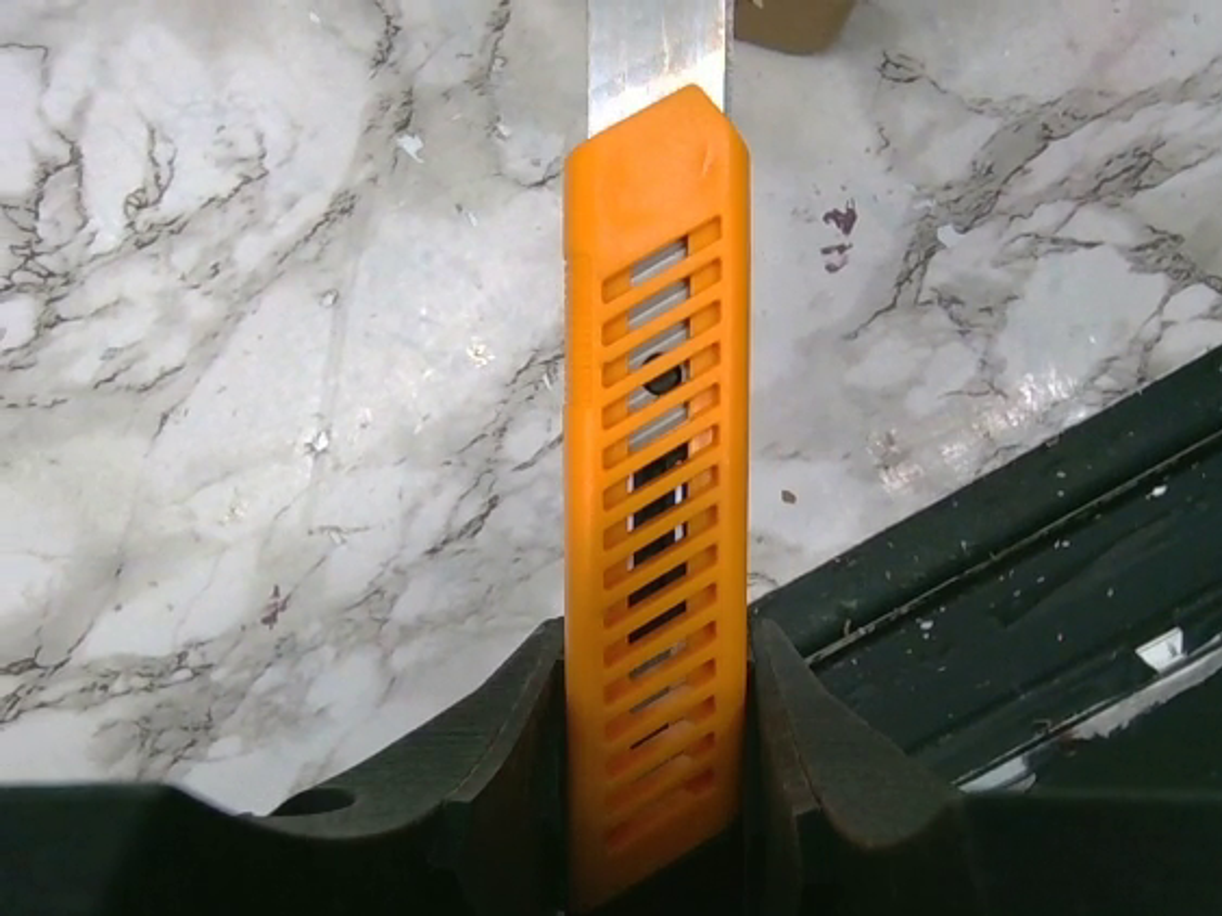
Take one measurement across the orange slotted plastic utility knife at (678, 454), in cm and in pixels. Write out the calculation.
Physical size ~ 2.3 cm
Endpoints: (567, 454), (747, 454)
Size in pixels = 747 - 567 = 180 px
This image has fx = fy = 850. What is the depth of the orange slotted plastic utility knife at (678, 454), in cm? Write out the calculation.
Depth = focal length * physical size / size in pixels = 850 * 2.3 / 180 = 10.9 cm
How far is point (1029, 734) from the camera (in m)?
0.293
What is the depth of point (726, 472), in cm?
10.8
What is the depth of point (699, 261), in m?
0.104
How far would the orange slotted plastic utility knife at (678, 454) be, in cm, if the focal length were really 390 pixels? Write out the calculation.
Depth = focal length * physical size / size in pixels = 390 * 2.3 / 180 = 5.0 cm
